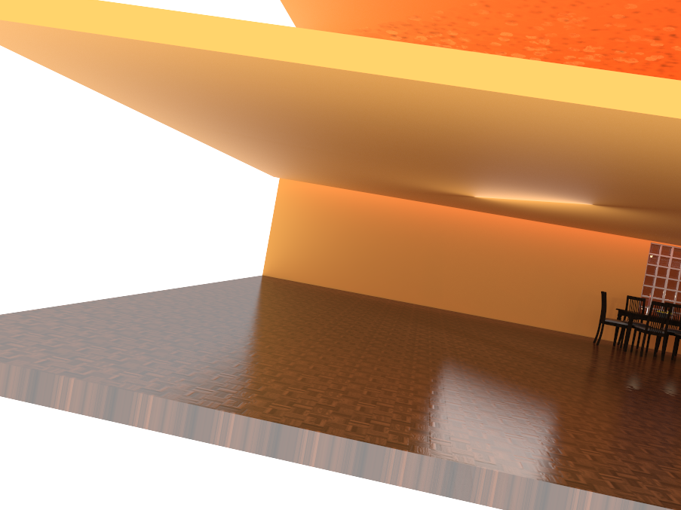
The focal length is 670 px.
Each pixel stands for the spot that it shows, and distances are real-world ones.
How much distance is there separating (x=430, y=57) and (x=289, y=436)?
1910 mm

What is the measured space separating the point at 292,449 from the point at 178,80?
238 centimetres

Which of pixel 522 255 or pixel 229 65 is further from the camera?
pixel 522 255

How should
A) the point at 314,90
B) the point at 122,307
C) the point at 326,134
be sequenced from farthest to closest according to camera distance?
the point at 122,307
the point at 326,134
the point at 314,90

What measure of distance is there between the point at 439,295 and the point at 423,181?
4.08 metres

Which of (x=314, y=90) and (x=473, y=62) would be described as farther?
(x=314, y=90)

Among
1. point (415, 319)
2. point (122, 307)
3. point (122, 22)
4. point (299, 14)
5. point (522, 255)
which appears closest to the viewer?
point (122, 22)

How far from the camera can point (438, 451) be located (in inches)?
127

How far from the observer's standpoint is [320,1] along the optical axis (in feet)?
31.4

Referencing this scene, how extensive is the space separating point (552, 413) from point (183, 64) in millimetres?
3248

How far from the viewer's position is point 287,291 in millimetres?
9643

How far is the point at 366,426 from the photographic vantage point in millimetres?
3439

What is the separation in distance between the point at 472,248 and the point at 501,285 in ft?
2.56

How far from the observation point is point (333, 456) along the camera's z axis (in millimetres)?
3174

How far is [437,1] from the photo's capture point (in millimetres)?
8768

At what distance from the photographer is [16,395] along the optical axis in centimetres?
338

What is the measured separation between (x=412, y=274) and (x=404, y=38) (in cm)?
389

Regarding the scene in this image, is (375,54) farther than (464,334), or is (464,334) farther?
(464,334)

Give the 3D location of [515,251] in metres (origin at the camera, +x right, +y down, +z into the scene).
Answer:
(2.94, -0.05, 11.25)

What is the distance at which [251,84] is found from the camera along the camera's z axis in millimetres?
3892

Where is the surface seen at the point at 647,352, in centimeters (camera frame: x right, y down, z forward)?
(463, 147, 1014)

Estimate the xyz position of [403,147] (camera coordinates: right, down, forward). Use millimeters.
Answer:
(502, -855, 5291)

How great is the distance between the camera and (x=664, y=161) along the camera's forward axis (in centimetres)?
400
